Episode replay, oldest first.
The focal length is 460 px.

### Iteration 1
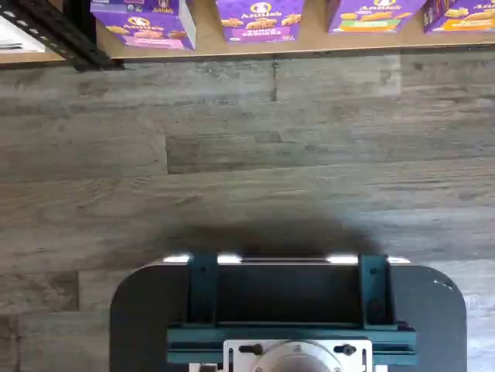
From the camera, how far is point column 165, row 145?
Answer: About 1.00 metres

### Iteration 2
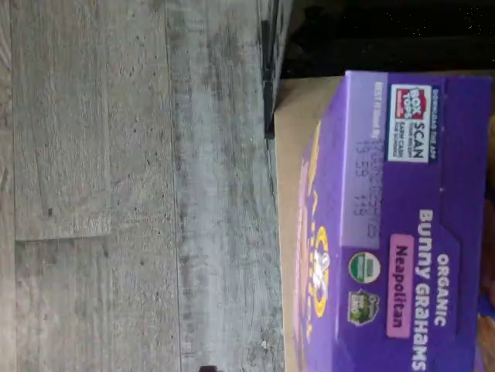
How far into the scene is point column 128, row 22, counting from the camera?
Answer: About 0.43 metres
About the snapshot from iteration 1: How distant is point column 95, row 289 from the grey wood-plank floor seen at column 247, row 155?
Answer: About 0.43 metres
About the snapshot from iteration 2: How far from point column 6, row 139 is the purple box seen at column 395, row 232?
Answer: About 0.39 metres
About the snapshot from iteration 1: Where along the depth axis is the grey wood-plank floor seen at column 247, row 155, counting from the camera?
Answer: About 0.99 metres
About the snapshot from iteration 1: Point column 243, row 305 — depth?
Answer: About 0.67 metres
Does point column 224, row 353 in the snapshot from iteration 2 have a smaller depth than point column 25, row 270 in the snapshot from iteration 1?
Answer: Yes
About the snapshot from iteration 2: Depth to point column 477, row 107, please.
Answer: About 0.15 metres
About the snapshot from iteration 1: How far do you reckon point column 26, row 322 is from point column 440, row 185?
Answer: About 0.93 metres
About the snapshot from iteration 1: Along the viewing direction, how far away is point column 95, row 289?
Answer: About 1.00 metres
